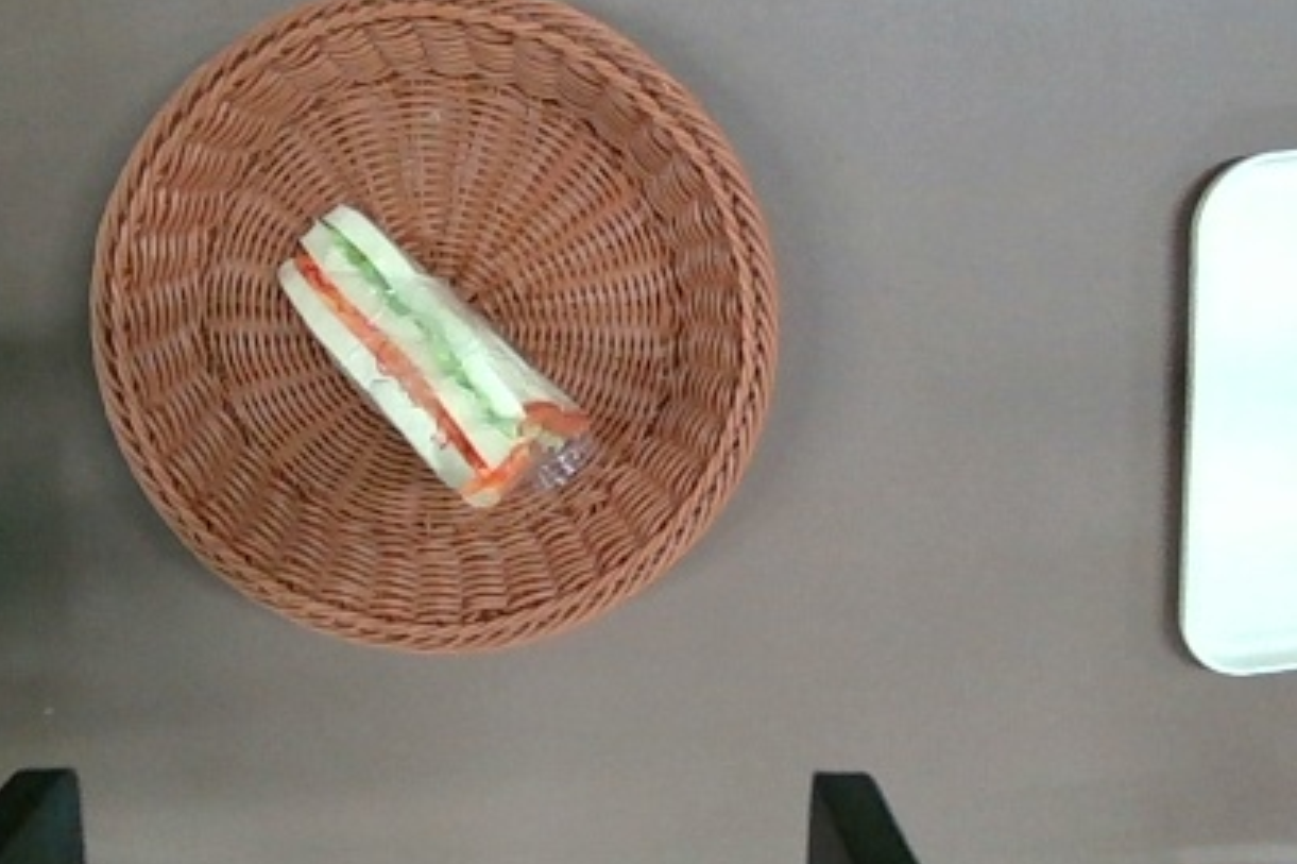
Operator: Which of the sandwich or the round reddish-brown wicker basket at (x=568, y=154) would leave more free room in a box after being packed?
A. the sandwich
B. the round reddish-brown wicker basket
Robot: A
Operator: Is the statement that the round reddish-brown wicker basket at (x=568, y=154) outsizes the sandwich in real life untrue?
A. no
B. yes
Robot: A
